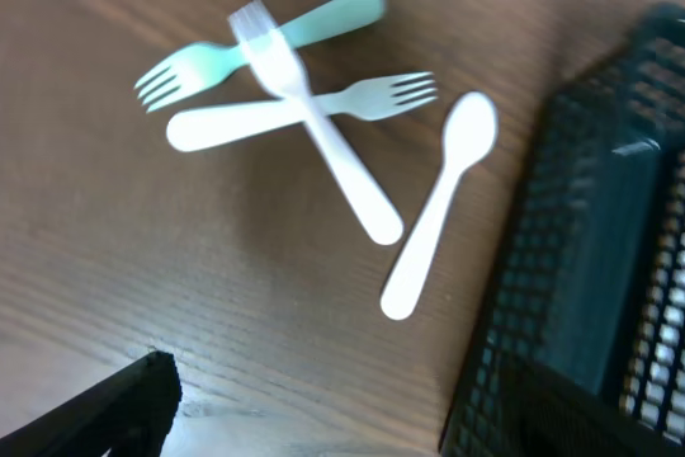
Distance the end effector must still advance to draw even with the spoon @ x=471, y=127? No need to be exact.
around 20 centimeters

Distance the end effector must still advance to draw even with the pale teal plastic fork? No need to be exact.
around 18 centimeters

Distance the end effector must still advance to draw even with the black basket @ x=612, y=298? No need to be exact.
around 17 centimeters

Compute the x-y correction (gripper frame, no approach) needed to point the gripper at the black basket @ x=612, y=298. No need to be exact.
right: 20 centimeters; down: 10 centimeters

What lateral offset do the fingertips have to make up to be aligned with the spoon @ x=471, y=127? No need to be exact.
right: 9 centimeters

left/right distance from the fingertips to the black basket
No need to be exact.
right: 20 centimeters

